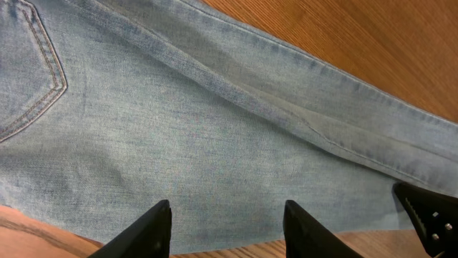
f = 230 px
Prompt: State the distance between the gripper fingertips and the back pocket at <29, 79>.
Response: 206 mm.

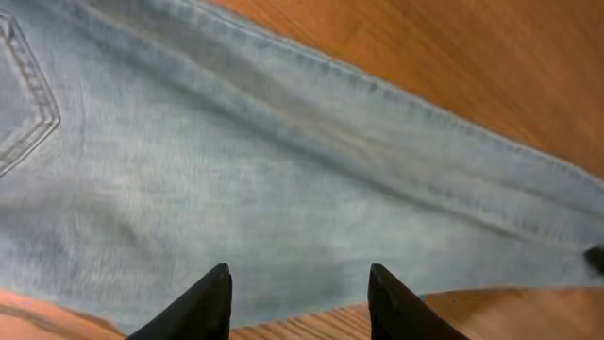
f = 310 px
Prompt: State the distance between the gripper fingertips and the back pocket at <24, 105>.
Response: 220 mm.

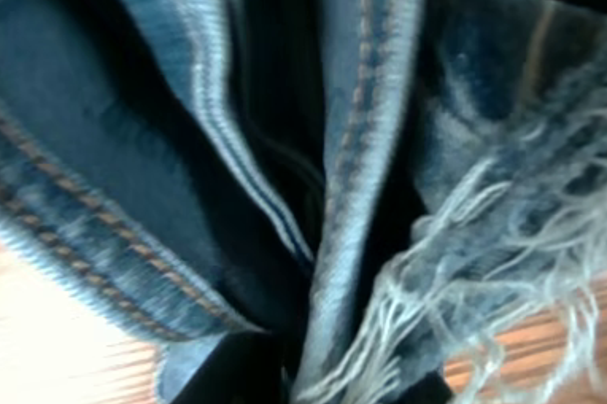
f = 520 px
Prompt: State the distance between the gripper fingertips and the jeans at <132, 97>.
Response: 175 mm.

